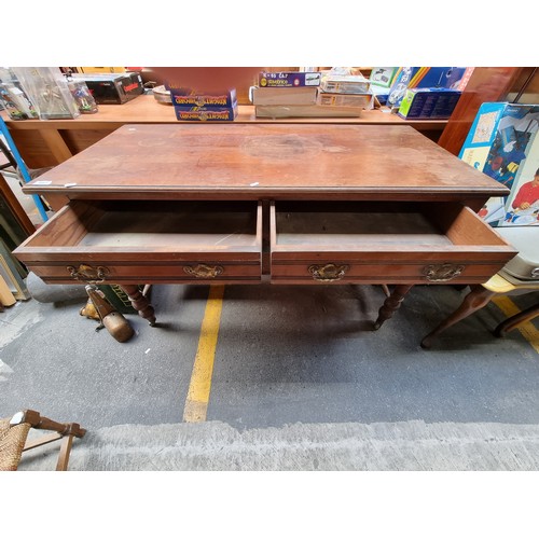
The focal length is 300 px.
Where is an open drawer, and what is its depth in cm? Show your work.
Position in the image: (148, 242)
Endpoints: (14, 252), (260, 239)
Size in the image = √((260 − 14)² + (252 − 239)²) = 246 px
Actual size ≈ 58.2 cm
Depth = focal length × actual size ÷ size in the image = 300 × 58.2 ÷ 246 = 71.0 cm
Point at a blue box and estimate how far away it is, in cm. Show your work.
Position in the image: (428, 104)
Endpoints: (399, 108), (459, 97)
Size in the image = √((459 − 399)² + (108 − 97)²) = 61 px
Actual size ≈ 19.8 cm
Depth = focal length × actual size ÷ size in the image = 300 × 19.8 ÷ 61 = 97.4 cm
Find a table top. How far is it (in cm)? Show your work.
Position in the image: (264, 162)
Endpoints: (28, 184), (507, 191)
Size in the image = √((507 − 28)² + (191 − 184)²) = 479 px
Actual size ≈ 120.1 cm
Depth = focal length × actual size ÷ size in the image = 300 × 120.1 ÷ 479 = 75.2 cm
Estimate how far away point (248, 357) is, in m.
1.03
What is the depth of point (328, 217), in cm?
84.2
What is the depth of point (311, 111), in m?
1.01
